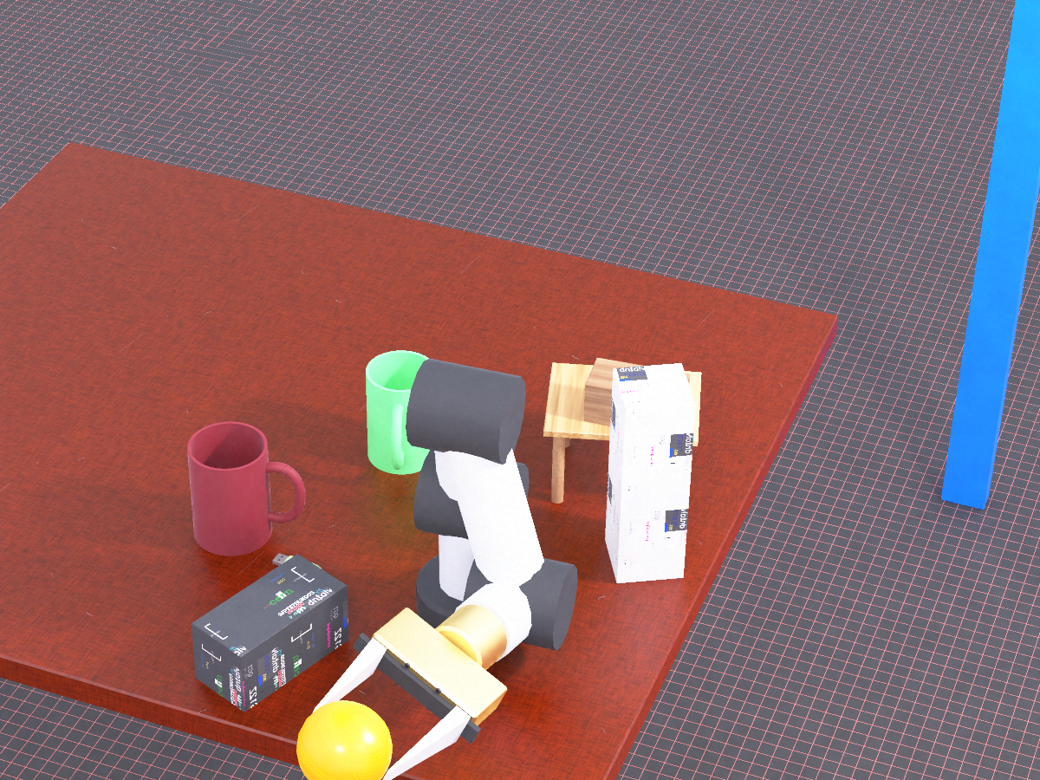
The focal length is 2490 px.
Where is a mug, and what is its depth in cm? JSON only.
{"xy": [235, 489], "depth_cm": 234.7}
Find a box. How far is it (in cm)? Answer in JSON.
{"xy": [270, 632], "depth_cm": 220.8}
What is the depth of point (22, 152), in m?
4.412
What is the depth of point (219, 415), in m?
2.574
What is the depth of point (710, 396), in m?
2.613
